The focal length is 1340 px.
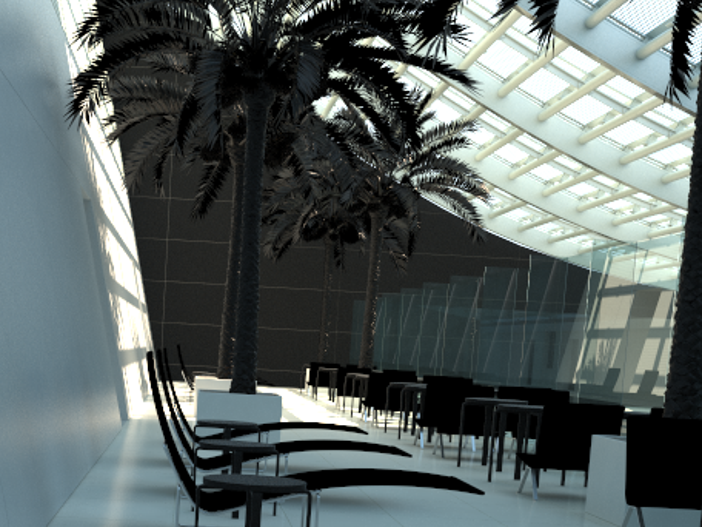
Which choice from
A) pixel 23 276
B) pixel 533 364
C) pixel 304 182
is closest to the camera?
pixel 23 276

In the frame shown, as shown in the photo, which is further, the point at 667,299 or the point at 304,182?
the point at 304,182

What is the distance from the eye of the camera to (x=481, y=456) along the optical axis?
16.9m

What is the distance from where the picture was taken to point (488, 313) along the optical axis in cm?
2186

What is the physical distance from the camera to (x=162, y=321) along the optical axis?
133ft

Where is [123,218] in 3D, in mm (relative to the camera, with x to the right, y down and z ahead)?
(-5553, -1135, 33271)

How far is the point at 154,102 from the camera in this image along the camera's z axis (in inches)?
855

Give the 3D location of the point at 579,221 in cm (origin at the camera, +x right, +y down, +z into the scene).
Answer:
(566, -95, 3544)

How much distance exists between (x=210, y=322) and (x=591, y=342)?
25566 mm

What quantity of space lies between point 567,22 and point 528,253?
19.4m

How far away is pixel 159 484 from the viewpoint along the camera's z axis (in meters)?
11.2

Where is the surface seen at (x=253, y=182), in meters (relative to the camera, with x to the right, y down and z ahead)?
(-1.17, -0.95, 16.41)

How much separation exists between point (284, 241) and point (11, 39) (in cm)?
2817

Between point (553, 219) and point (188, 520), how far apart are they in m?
29.5

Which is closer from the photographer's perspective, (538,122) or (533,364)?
(533,364)

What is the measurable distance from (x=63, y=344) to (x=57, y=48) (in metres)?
7.64

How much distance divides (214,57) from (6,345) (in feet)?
26.2

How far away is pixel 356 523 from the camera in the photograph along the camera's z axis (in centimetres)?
954

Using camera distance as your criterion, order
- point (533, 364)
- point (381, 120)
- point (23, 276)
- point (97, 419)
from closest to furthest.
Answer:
point (23, 276)
point (97, 419)
point (381, 120)
point (533, 364)

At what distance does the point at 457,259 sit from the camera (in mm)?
41755

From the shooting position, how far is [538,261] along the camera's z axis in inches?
751

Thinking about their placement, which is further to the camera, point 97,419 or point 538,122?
point 538,122

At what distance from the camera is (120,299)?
2410 centimetres
